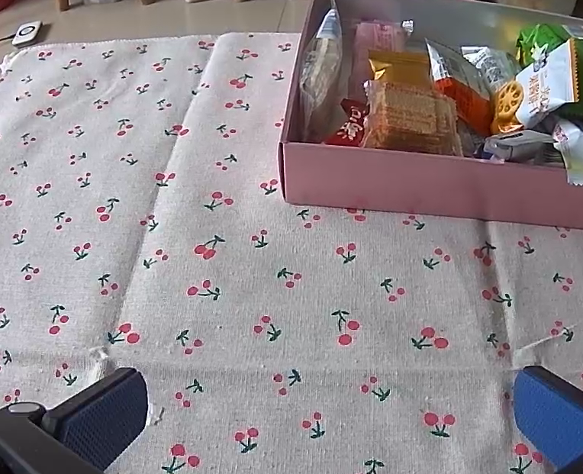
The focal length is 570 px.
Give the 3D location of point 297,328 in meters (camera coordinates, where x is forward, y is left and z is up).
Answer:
(0.270, -0.003, -0.044)

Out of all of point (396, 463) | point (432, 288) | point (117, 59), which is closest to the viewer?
point (396, 463)

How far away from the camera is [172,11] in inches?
45.26

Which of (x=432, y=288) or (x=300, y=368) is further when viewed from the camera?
(x=432, y=288)

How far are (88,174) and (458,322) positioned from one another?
0.793 feet

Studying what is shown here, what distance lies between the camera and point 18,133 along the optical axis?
0.381 m

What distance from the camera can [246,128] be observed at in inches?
14.50

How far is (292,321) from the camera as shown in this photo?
0.271 meters

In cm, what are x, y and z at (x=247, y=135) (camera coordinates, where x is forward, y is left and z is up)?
(36.4, 2.9, 6.5)

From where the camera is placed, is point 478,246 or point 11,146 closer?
point 478,246

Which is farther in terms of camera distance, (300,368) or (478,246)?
(478,246)

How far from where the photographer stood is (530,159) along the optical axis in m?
0.284

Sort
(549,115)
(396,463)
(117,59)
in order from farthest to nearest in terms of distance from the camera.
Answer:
(117,59) → (549,115) → (396,463)

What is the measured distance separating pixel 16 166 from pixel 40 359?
159 mm

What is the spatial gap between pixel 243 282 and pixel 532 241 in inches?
6.40

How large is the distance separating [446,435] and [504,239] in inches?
4.90

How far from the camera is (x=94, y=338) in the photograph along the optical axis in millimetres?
271

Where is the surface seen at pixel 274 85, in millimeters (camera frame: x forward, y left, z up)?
(400, 13, 109)

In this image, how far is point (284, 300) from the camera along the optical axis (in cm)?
28.0

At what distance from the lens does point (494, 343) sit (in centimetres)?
25.7

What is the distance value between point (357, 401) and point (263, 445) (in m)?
0.046

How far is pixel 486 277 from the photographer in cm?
28.3

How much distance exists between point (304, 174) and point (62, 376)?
162mm
